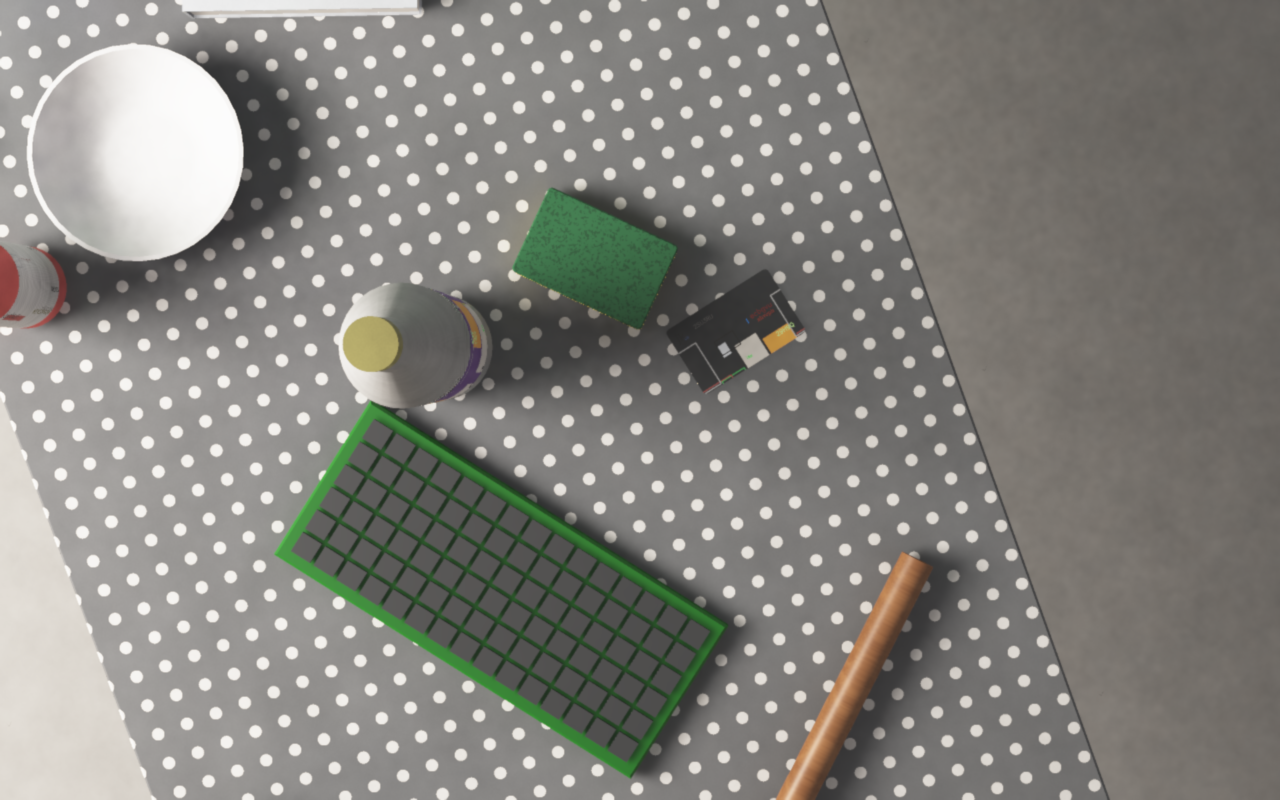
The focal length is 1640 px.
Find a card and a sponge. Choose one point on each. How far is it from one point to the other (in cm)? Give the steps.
Card: at (735, 331), depth ≈ 117.5 cm
Sponge: at (594, 258), depth ≈ 114.9 cm
Difference across the image ≈ 11.2 cm
Depth difference = 117.5 - 114.9 = 2.6 cm
Straight-line distance = √(difference across the image² + depth difference²) = √(11.2² + 2.6²) = 11.5 cm
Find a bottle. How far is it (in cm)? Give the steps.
Position in the image: (413, 346)
Opposite edges: (415, 284), (415, 406)
Size in pixels = 406 - 284 = 122 px
Real size ≈ 7.3 cm
Distance = focal length × real size / size in pixels = 1640 × 7.3 / 122 = 98.1 cm
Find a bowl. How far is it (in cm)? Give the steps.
Position in the image: (135, 152)
Opposite edges: (58, 76), (211, 228)
Size in pixels = √((211 - 58)² + (228 - 76)²) = 216 px
Real size ≈ 14.7 cm
Distance = focal length × real size / size in pixels = 1640 × 14.7 / 216 = 111.6 cm
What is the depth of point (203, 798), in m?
1.185
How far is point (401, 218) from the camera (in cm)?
117.3
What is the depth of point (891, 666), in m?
1.182
